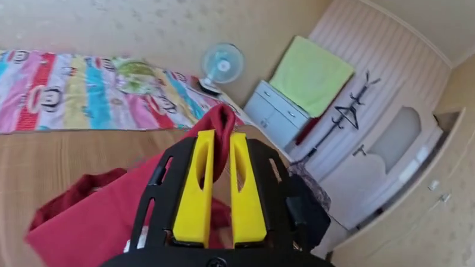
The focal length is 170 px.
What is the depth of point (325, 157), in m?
2.330
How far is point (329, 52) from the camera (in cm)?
199.5
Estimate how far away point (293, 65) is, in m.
2.364
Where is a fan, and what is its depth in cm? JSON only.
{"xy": [222, 63], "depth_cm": 151.0}
